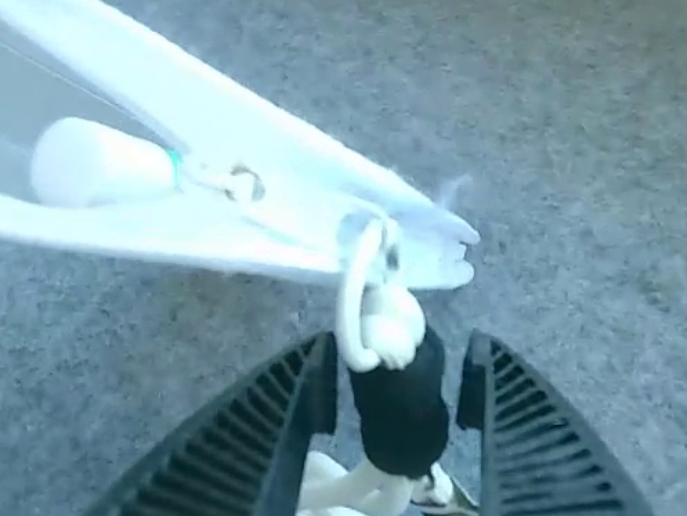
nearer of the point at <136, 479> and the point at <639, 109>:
point at <136, 479>
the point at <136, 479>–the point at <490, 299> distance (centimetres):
19.2
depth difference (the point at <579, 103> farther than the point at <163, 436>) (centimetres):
9.2
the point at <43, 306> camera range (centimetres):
29.4
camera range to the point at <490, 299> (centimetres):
25.7
